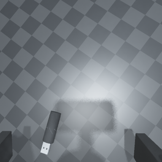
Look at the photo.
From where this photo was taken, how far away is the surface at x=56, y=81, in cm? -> About 18.8 cm.
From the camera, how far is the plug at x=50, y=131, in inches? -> 6.6 in or so.
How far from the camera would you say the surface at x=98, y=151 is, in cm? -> Maybe 17.2 cm.
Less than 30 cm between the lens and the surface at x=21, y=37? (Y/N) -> Y
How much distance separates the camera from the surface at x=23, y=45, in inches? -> Its depth is about 7.8 in.
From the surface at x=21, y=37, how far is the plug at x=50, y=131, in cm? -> Close to 12.5 cm.
